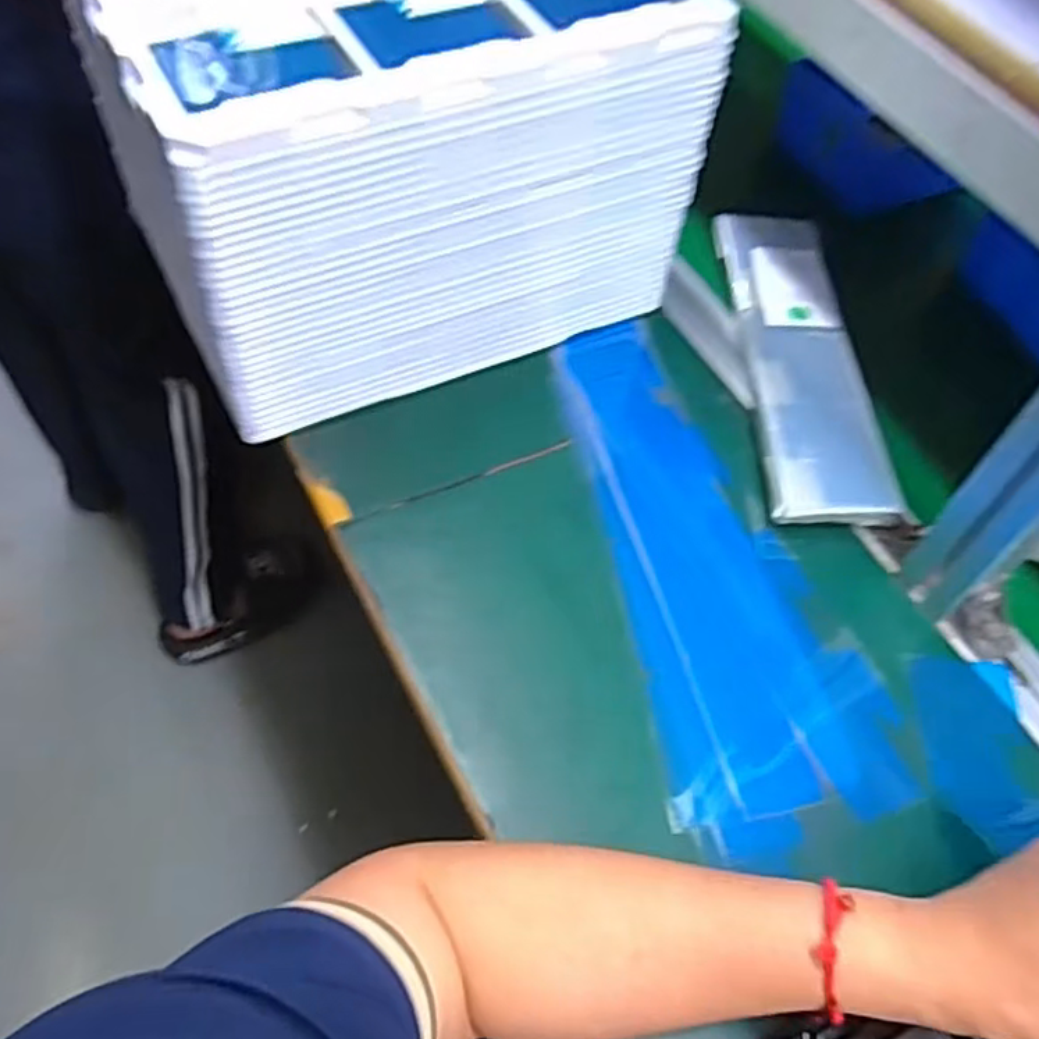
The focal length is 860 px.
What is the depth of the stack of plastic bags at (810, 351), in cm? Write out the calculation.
Edges: (778, 219), (840, 525)
Actual span ≈ 21.9 cm
Span in the image = √((840 - 778)² + (525 - 219)²) = 312 px
Distance from the camera = focal length × actual span / span in the image = 860 × 21.9 / 312 = 60.4 cm
